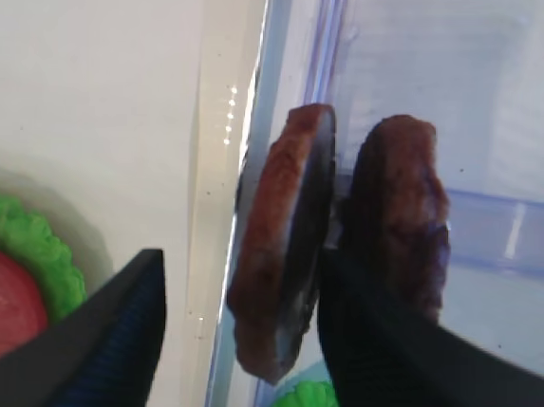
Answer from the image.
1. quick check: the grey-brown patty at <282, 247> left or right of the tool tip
Right
